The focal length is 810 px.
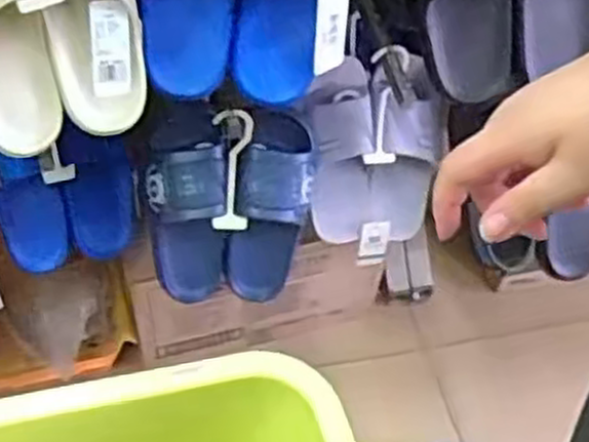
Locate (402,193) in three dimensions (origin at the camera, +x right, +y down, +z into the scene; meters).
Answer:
(0.146, -0.039, 1.144)

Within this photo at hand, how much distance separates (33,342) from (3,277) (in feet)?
0.444

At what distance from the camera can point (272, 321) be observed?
1.436 metres

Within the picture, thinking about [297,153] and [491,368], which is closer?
[297,153]

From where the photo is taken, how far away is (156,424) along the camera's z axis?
2.654ft

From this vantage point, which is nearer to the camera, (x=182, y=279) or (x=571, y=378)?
(x=182, y=279)

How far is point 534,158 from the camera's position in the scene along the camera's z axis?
445 mm

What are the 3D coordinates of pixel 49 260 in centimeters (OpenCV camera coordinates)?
(-32.3, 5.4, 104.6)

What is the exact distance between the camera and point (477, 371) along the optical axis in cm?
150.2

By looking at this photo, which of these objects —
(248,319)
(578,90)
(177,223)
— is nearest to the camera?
(578,90)

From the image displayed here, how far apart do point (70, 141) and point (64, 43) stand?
0.286m

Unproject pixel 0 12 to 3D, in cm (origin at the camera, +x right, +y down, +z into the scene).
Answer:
(-25.6, -18.2, 67.7)

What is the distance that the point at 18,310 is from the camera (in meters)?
1.247

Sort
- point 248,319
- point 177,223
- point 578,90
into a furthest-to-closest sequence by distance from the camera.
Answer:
point 248,319, point 177,223, point 578,90

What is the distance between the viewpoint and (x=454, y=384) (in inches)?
58.25

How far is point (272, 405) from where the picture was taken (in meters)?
0.846

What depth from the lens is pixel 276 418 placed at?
0.847m

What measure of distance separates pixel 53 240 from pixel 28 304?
25.5 centimetres

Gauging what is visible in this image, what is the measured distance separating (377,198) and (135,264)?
1.173ft

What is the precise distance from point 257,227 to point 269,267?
0.071 meters

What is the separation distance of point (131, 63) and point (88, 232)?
1.161 ft

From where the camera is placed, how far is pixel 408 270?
1.527 meters

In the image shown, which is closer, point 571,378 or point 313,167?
point 313,167
